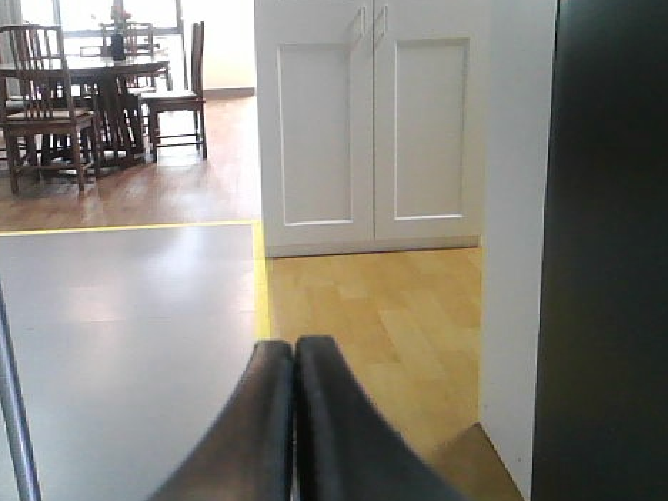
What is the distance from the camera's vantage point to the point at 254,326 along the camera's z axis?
7.954 feet

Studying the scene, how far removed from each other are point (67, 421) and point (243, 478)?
2.00 meters

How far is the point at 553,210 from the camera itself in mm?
1195

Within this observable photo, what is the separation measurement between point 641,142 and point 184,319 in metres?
1.87

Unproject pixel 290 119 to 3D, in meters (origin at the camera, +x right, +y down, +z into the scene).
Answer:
(-0.180, -0.543, 2.881)

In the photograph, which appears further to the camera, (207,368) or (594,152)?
(207,368)

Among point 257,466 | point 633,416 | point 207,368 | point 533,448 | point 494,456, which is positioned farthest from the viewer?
point 207,368

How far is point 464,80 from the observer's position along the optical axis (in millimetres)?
2884

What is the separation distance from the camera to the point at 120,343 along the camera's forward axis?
7.651 feet

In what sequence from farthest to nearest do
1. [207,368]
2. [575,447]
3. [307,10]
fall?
[307,10]
[207,368]
[575,447]

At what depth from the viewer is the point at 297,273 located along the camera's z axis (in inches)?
114.12

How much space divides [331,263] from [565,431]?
183.6 centimetres

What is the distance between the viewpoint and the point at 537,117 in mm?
1332

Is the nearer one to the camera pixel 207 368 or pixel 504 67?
pixel 504 67

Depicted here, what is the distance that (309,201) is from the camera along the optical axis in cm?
300.9

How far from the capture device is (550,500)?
1.32 meters

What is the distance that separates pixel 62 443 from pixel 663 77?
1.60m

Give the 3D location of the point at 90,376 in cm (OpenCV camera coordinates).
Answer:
(-73.7, 38.0, 213.4)

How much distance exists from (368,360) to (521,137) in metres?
0.99

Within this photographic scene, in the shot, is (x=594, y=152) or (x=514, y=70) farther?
(x=514, y=70)

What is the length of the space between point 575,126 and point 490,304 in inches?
27.26

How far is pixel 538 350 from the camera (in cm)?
131.9

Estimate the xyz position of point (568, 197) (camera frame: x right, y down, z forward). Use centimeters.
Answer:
(36.6, -8.4, 112.8)
